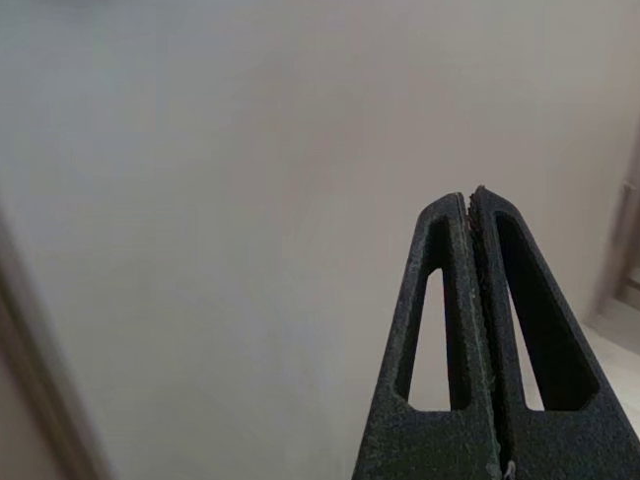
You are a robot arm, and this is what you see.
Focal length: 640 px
### What's the distance from my viewpoint to pixel column 47, row 185? A rough figure will do.
32cm, roughly.

### How much greater is the camera distance to pixel column 510, row 123 than to pixel column 3, row 330? A rough figure will do.
It's 28cm farther away.

### Estimate depth: pixel column 5, row 127. A rough figure will do.
29cm from the camera.

